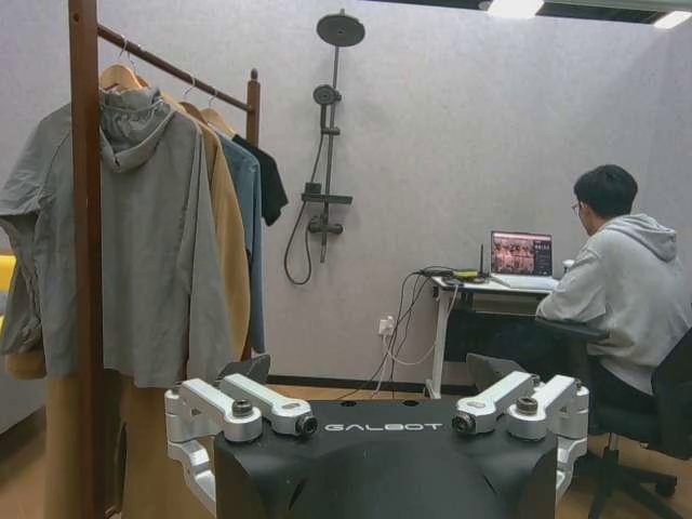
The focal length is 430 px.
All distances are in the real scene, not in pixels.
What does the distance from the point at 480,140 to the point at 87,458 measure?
2289 mm

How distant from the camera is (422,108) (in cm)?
238.1

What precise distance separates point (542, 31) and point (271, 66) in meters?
1.510

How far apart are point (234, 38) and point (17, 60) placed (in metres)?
1.176

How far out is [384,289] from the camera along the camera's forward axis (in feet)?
8.216

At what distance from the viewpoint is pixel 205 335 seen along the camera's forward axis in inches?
38.10

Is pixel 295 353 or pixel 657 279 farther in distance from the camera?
pixel 295 353

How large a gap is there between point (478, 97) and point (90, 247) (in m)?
2.139

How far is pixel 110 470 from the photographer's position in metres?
1.175

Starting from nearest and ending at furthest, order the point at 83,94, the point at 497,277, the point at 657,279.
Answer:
the point at 83,94 < the point at 657,279 < the point at 497,277

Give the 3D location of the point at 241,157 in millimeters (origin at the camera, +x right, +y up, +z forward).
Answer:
(-321, 328, 1293)

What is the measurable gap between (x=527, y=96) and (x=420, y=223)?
3.043 ft

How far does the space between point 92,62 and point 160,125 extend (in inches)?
7.66

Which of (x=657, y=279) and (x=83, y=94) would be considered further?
(x=657, y=279)

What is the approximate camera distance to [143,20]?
7.487 ft

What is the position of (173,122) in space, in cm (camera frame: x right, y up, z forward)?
(-39.2, 32.2, 95.6)

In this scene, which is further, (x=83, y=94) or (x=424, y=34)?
(x=424, y=34)

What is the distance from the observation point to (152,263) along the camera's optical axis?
38.79 inches

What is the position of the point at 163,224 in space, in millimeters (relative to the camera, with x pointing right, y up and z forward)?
(-417, 93, 965)

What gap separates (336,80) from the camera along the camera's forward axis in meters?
2.350

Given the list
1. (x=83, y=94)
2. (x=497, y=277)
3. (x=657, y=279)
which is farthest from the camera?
(x=497, y=277)

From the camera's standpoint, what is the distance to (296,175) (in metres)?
2.410

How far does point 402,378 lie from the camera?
8.391 feet
